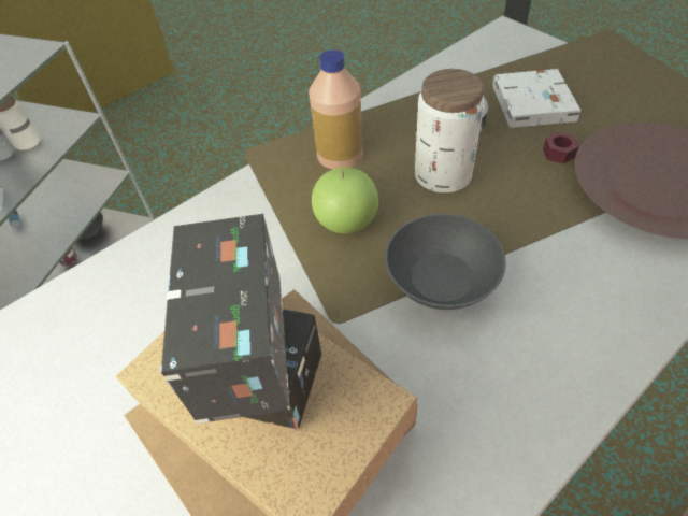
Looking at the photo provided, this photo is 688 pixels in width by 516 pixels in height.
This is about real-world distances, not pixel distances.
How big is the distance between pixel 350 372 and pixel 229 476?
0.12m

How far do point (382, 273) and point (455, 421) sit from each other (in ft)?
0.63

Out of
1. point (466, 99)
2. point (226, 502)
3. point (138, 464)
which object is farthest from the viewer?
point (466, 99)

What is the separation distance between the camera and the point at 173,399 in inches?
17.46

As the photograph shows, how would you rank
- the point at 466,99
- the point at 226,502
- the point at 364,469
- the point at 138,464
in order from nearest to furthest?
the point at 364,469 < the point at 226,502 < the point at 138,464 < the point at 466,99

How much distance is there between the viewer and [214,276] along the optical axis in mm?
342

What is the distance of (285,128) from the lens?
7.551 ft

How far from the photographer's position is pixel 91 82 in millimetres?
2384

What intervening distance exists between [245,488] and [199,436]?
0.187ft

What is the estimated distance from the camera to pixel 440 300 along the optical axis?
23.57 inches

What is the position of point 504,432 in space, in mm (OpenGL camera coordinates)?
(152, -165, -508)

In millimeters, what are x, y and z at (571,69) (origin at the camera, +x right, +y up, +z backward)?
(366, 303, -865)

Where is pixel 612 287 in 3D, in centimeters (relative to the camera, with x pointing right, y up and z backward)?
(30.0, -3.3, -60.3)

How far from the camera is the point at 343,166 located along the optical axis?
74.5 cm

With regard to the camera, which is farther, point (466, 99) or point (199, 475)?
point (466, 99)

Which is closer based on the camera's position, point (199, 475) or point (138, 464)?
point (199, 475)

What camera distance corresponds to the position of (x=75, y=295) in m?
0.64

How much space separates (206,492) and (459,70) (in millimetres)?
521

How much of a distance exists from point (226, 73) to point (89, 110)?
645 mm

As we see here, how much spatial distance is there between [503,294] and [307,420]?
0.951ft

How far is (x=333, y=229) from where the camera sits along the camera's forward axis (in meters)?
0.65

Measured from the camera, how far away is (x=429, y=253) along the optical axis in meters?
0.64
